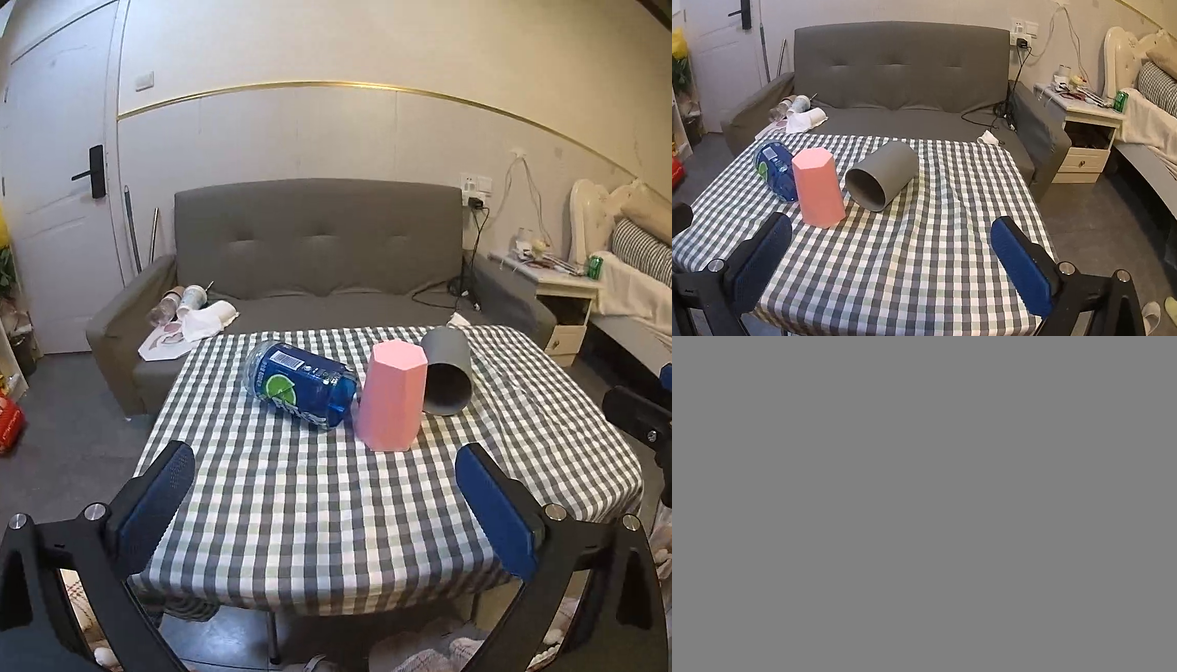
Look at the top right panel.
Tip to tip, the grey cup at (882, 175) measures about 5 in.
A string stretched from the pink faceted cup at (818, 188) to the blue bottle at (775, 168) would measure 4 in.
The grey cup at (882, 175) has a width of 3 in.
